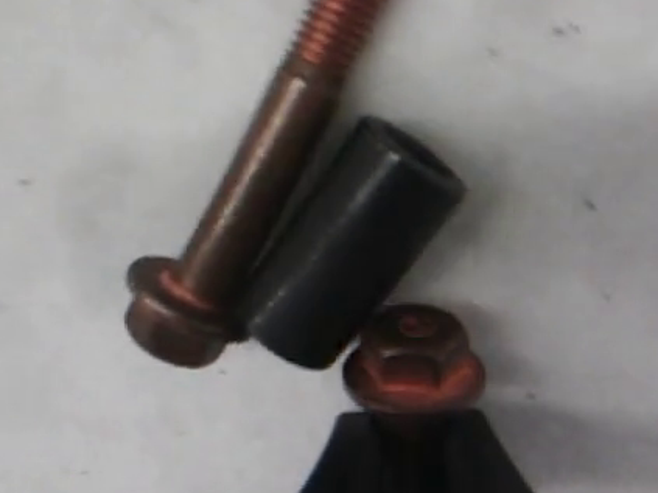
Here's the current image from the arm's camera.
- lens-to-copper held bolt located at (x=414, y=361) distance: 10cm
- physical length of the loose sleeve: 4cm
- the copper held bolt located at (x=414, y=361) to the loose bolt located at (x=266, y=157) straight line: 3cm
